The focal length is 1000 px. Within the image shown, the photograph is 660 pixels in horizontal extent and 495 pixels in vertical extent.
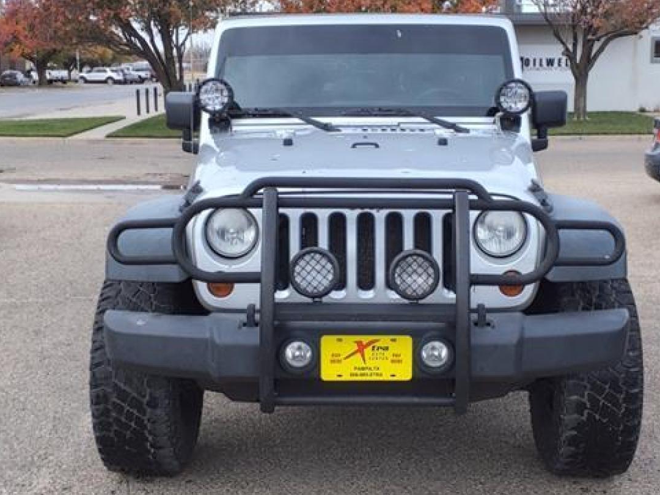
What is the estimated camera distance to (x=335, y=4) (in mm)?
24173

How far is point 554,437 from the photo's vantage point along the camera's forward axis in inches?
155

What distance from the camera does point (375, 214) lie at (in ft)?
11.4

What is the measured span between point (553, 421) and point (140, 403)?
1.63 metres

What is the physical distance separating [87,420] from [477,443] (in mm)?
1888

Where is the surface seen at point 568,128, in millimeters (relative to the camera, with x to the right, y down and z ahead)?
(5473, -2741, 22675)

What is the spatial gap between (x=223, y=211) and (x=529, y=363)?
1.21m

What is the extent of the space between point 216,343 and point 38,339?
3308mm

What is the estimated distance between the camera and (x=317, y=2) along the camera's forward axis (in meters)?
24.3

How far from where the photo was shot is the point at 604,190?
13201mm

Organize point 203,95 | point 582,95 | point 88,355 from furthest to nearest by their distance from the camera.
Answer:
point 582,95 → point 88,355 → point 203,95

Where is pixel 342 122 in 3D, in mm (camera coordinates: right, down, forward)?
(60, -595, 4748)

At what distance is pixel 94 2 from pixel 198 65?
1578cm

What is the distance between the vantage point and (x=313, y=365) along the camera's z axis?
11.0 ft

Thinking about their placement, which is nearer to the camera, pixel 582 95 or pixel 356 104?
pixel 356 104

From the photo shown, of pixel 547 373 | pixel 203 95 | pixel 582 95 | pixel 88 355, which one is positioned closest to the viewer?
pixel 547 373

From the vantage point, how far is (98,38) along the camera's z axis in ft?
79.3

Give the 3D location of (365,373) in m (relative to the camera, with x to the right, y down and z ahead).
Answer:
(0.12, 0.43, 3.38)

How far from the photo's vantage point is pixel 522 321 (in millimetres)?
3390

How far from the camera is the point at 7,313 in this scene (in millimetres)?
7019

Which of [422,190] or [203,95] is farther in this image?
[203,95]

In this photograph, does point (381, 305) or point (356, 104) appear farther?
point (356, 104)

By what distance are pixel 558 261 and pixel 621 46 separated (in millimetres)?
26899
